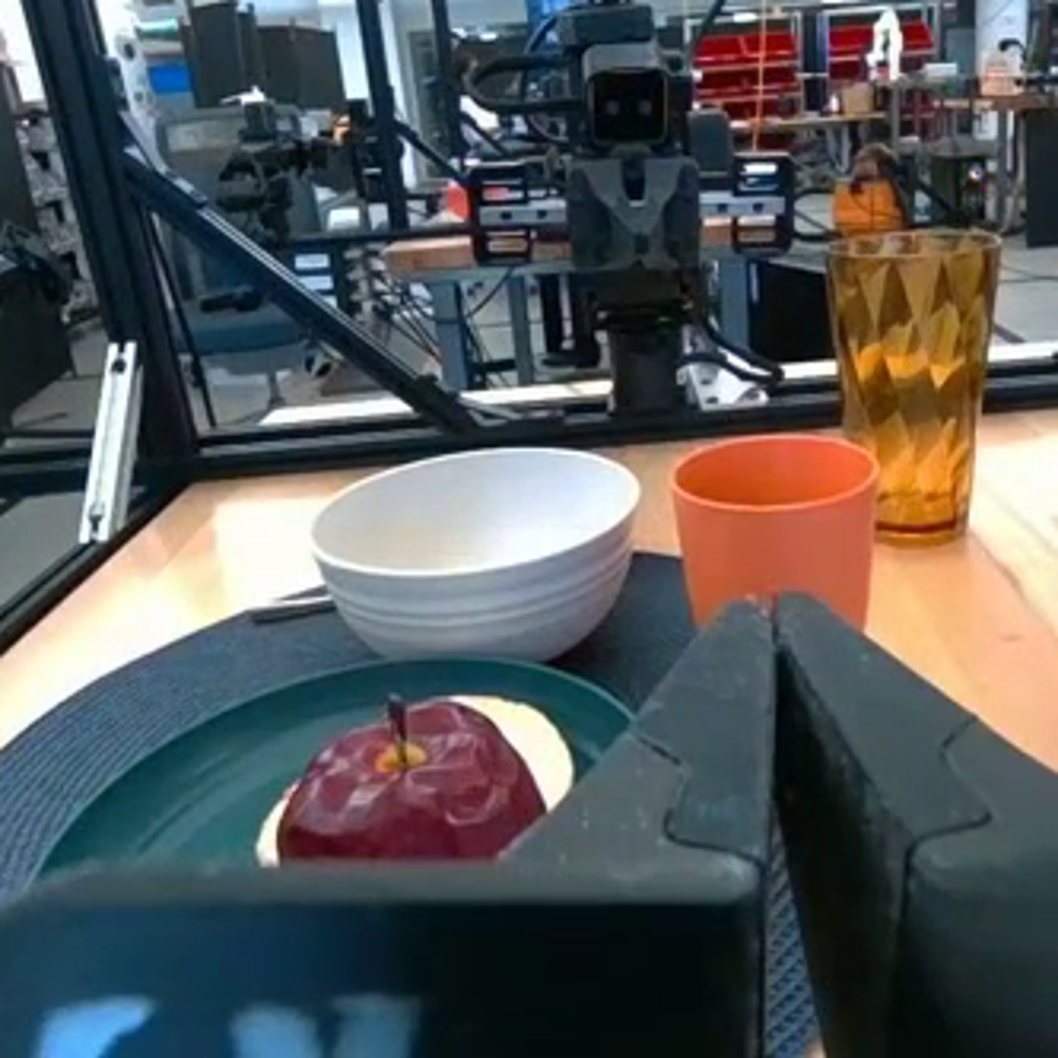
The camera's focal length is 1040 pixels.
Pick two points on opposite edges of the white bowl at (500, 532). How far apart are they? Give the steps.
True span ~ 14.6 cm
Opposite edges: (316, 554), (627, 554)
Apparent span = 627 - 316 = 311 px
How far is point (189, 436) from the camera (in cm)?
77.7
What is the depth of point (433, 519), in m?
0.539
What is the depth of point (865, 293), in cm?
52.9
